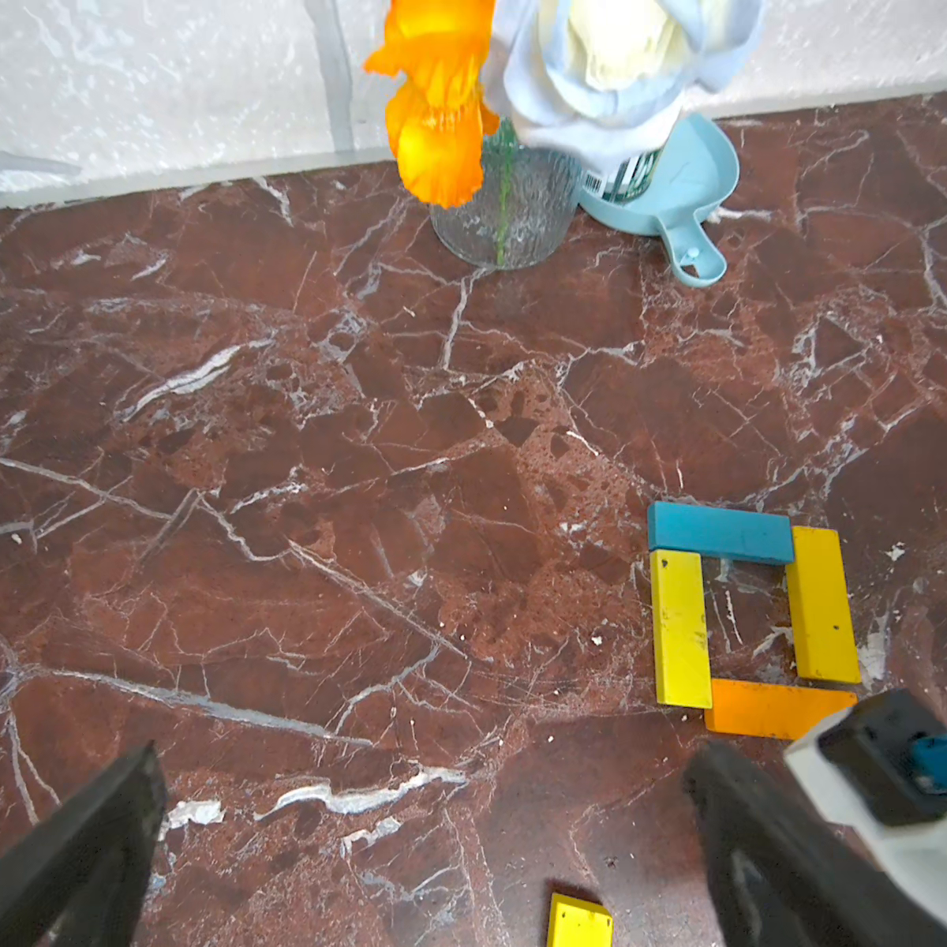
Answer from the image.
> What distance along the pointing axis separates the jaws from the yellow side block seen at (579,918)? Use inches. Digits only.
3.5
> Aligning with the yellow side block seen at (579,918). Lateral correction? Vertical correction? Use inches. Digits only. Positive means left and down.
[-3.2, 9.4]
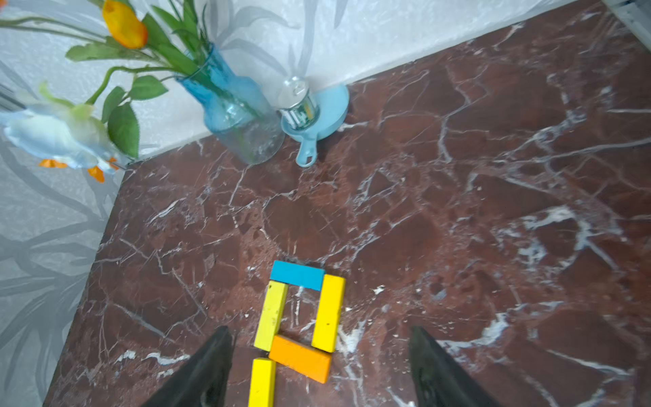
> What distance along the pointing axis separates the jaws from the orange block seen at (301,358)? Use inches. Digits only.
5.1
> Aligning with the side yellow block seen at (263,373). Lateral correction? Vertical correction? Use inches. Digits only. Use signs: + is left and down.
[3.1, 10.0]
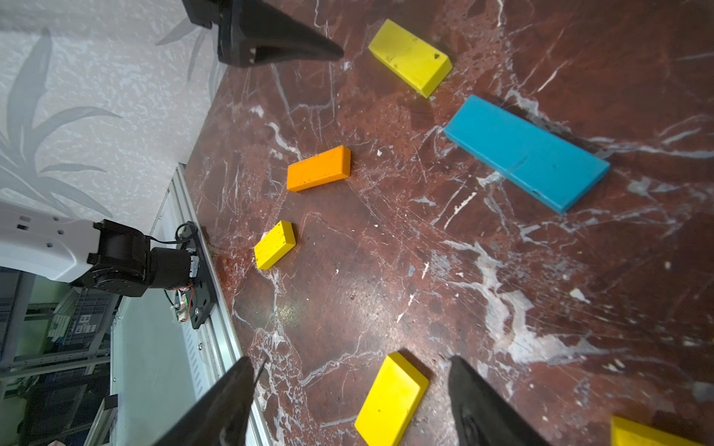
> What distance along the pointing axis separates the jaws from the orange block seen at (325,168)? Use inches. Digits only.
7.8
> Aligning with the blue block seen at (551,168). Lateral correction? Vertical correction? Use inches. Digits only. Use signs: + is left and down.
[-4.5, -2.0]
